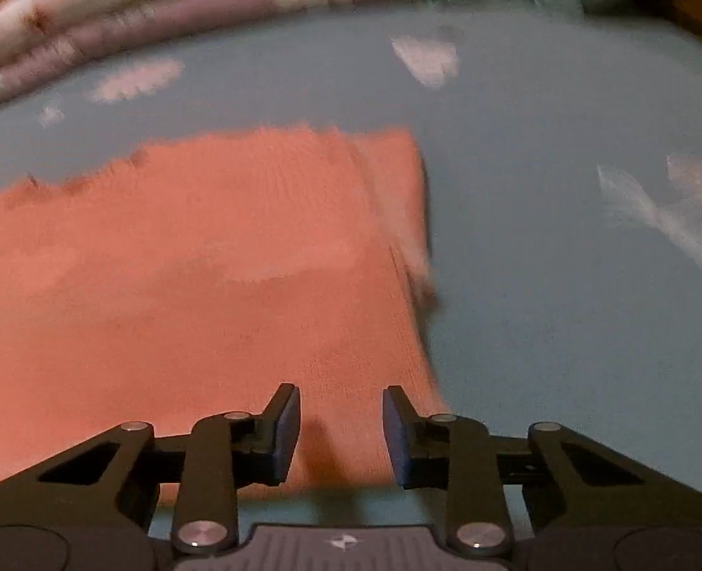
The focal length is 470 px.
How far into the scene is the spot at pixel (561,111), counting from the camera?
388 millimeters.

How much farther away does the spot at pixel (344,22) sit than the spot at pixel (428,499)?
488 millimeters.

hey which is further back, the spot at pixel (533,30) or the spot at pixel (38,204)
The spot at pixel (533,30).

If you stretched a string from the spot at pixel (561,111) straight to the spot at pixel (38,204), how long would it be?
472 millimeters.

How far off is the spot at pixel (651,452) from whoever took this picture?
167 millimeters.

How much distance separates the camera from the spot at pixel (504,28)?
590 millimeters.

how far is the spot at pixel (533,30) from the spot at pixel (504,28) in real life
46 millimeters.

